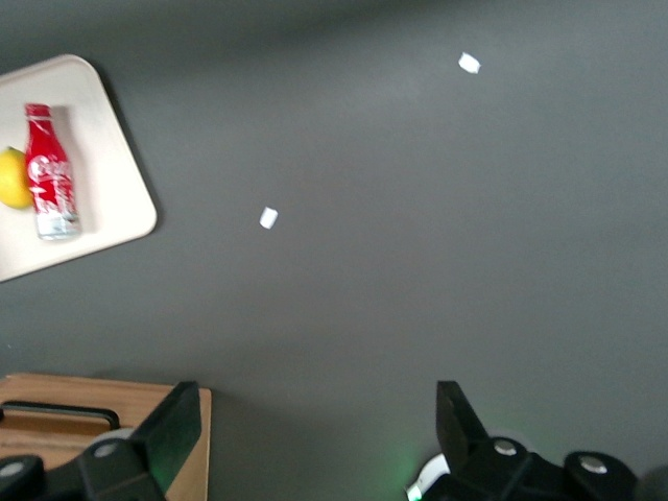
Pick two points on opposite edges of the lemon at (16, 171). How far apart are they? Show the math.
Actual span ≈ 8.3 cm
Edge pixels: (16, 149), (16, 208)
Span in pixels = 208 - 149 = 59 px
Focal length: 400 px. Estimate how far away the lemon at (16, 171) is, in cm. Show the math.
Distance = focal length · actual span / span in pixels = 400 · 8.3 / 59 = 56.3 cm
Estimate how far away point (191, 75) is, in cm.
58.0
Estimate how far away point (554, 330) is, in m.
0.69
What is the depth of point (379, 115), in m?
0.60
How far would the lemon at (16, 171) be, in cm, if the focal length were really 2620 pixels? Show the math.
Distance = focal length · actual span / span in pixels = 2620 · 8.3 / 59 = 368.6 cm
